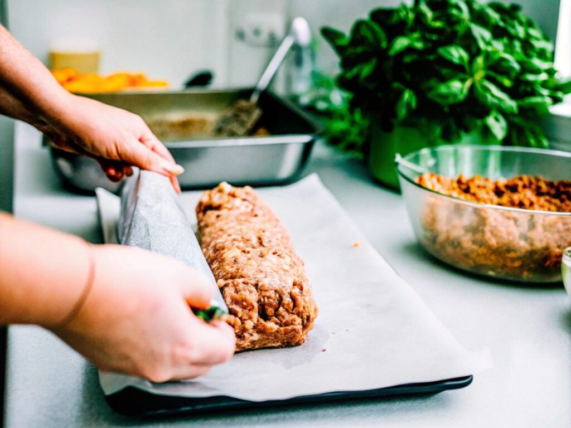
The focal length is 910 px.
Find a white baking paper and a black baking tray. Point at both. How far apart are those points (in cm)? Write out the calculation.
White baking paper: pixel (343, 326), depth ~ 95.6 cm
Black baking tray: pixel (222, 404), depth ~ 83.9 cm
Gap in the image plane ~ 13.2 cm
Depth gap = 95.6 - 83.9 = 11.7 cm
Distance = sqrt(gap in the image plane**2 + depth gap**2) = sqrt(13.2**2 + 11.7**2) = 17.6 cm
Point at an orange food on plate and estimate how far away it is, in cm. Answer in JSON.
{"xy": [102, 81], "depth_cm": 158.9}
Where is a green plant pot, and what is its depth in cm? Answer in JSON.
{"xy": [403, 147], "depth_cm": 132.7}
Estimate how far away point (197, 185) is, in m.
1.30
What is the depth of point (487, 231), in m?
1.03
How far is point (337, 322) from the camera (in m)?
0.96
